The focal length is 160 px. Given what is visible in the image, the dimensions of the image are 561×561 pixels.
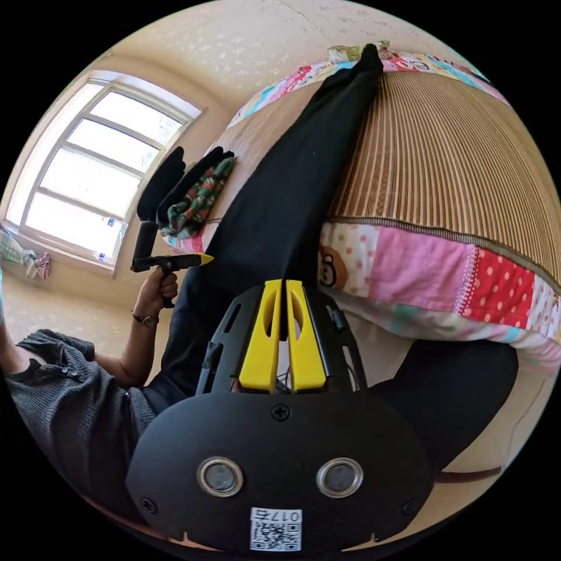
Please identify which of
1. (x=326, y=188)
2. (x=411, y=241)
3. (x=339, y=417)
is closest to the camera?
(x=339, y=417)

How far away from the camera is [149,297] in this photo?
276mm

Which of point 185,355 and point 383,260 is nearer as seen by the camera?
point 383,260

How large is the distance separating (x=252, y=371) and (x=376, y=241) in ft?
0.579

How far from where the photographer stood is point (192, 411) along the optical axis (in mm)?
42

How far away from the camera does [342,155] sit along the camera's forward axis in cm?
19.3

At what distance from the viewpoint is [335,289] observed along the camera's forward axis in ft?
0.698

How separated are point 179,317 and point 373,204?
1.464 ft

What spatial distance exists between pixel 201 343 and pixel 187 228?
340 millimetres

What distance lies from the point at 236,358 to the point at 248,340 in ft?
0.037

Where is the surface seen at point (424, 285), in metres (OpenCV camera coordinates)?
(0.148, -0.001, 0.131)

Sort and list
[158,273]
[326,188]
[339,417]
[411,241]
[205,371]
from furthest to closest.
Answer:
[158,273], [326,188], [411,241], [205,371], [339,417]

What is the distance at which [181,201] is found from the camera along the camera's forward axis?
404 millimetres

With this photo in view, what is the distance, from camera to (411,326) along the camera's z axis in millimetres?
171

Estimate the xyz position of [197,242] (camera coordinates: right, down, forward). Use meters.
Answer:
(-0.265, -0.137, 0.466)

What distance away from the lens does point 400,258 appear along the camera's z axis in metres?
0.146

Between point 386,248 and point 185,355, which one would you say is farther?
point 185,355

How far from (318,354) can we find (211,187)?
0.532 m

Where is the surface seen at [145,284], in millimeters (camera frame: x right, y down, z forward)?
(-283, -4, 274)

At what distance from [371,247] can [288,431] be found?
183 millimetres

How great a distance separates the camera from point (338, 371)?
0.201 feet

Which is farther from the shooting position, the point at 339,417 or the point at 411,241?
the point at 411,241

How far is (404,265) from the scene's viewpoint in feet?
0.471
